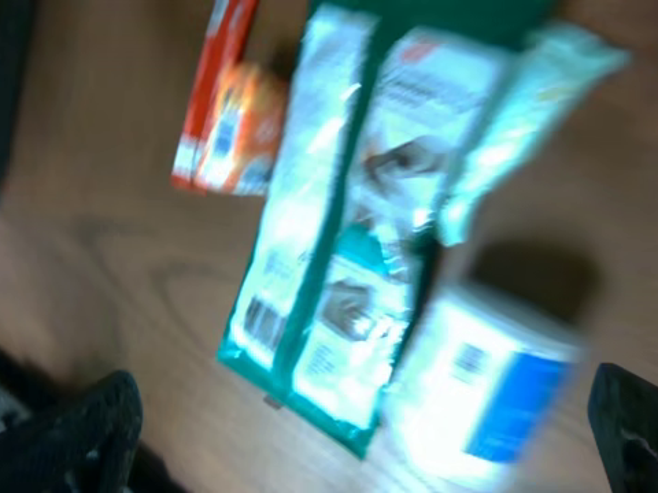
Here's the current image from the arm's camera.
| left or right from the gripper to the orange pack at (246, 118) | Left. |
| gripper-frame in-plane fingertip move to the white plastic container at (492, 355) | Right by 6 cm, down by 6 cm. |
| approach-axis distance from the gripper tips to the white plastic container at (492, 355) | 9 cm. |
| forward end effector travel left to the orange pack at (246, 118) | 20 cm. |
